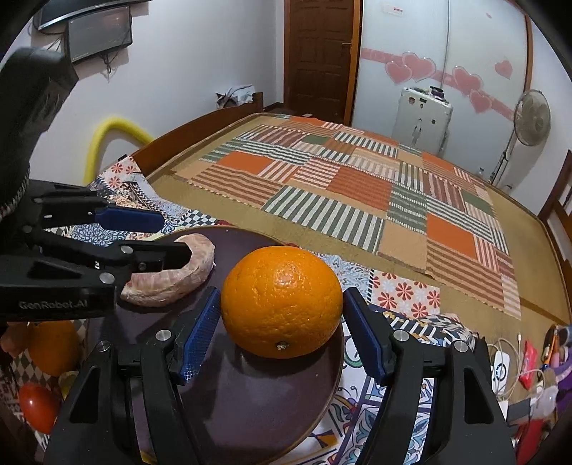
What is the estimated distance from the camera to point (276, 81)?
2.191 metres

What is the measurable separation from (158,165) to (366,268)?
2.465 feet

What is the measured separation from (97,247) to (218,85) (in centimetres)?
194.5

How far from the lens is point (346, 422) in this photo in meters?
0.103

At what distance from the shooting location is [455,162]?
134.2cm

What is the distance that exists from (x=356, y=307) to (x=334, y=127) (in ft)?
3.503

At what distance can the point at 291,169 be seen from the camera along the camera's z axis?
67.5 centimetres

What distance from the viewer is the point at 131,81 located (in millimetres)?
825

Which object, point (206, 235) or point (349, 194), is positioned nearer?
point (206, 235)

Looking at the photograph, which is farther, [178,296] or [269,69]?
[269,69]

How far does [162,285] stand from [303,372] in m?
0.114

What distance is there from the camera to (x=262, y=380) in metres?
0.118

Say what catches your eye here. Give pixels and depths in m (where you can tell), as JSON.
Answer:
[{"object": "red fruit", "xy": [38, 411]}, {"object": "pomelo segment", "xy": [172, 283], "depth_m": 0.146}, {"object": "plate", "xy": [250, 411], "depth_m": 0.102}]

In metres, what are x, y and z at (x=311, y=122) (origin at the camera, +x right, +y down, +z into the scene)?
(0.161, -0.580, 1.008)

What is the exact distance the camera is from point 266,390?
0.372 ft

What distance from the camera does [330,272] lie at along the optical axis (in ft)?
0.352

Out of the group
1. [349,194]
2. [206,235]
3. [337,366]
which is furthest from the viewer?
[349,194]

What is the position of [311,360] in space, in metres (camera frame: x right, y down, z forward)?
(0.020, 0.076, 0.121)
